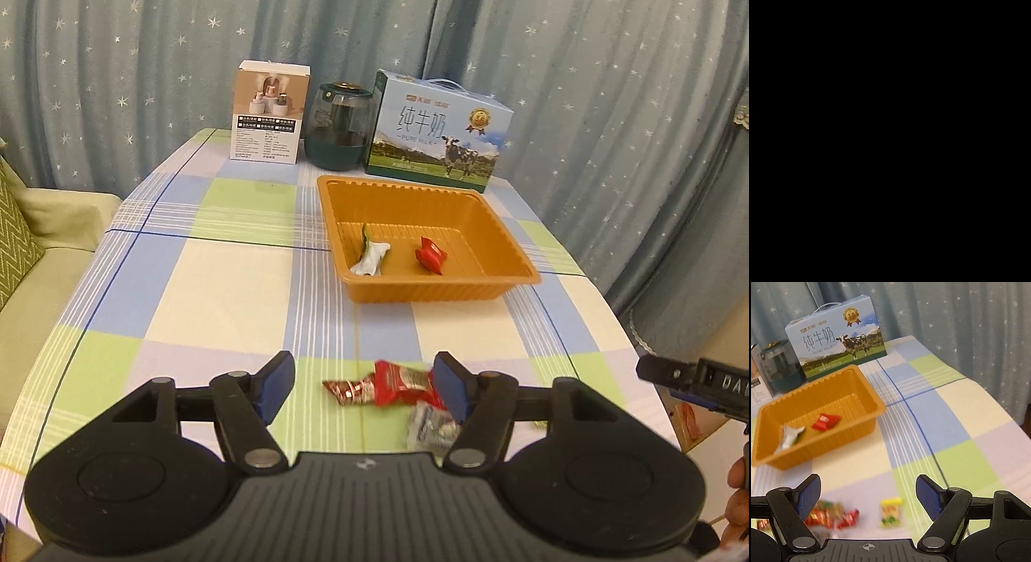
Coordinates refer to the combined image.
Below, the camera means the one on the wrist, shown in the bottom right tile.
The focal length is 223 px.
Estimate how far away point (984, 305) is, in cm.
85.2
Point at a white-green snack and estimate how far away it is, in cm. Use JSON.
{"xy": [789, 438], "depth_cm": 45.8}
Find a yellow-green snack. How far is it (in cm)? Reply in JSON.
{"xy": [891, 512], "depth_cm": 28.7}
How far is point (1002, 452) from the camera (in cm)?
30.9
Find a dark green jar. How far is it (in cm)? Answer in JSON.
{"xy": [782, 366], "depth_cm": 64.7}
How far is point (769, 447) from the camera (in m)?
0.445
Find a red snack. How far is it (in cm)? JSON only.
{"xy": [826, 422], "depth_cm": 46.0}
